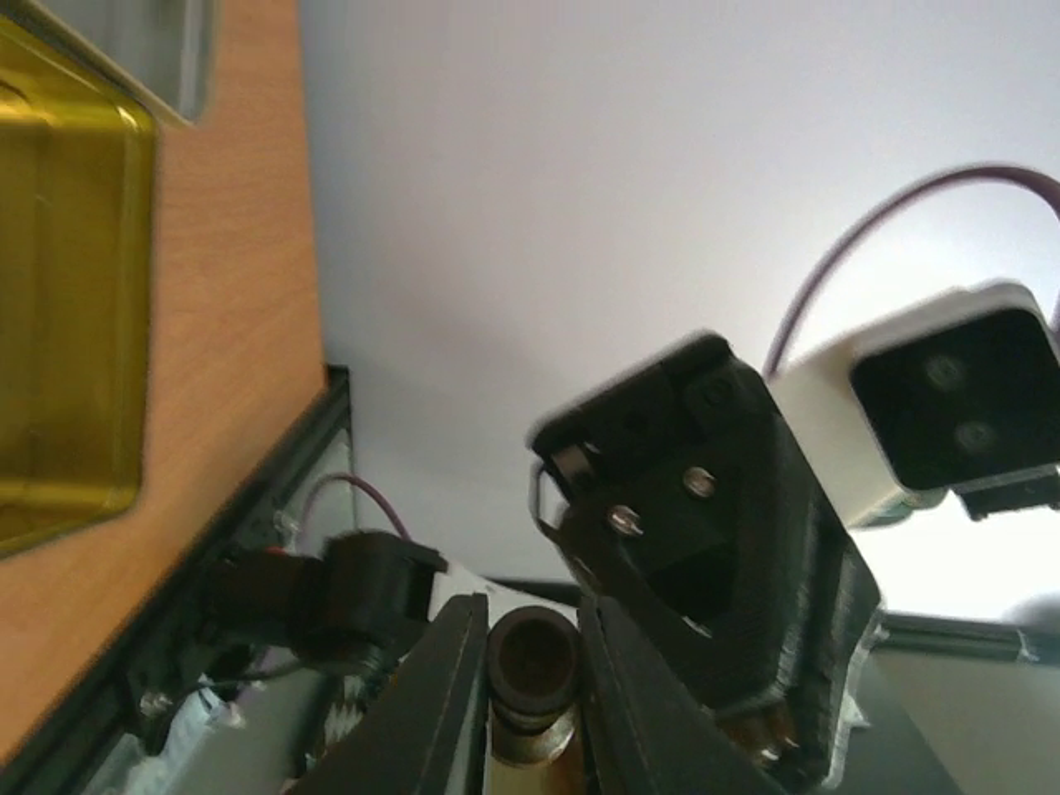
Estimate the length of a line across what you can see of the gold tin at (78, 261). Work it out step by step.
Real size ≈ 17.4 cm
Endpoints: (78, 67), (78, 527)
Size in pixels = 527 - 67 = 460 px
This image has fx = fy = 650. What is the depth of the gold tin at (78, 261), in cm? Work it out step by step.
Depth = focal length × real size / size in pixels = 650 × 17.4 / 460 = 24.6 cm
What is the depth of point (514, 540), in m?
0.80
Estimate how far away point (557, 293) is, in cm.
67.4
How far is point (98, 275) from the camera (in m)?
0.27
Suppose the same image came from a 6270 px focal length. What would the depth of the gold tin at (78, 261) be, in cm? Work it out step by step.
Depth = focal length × real size / size in pixels = 6270 × 17.4 / 460 = 237.2 cm
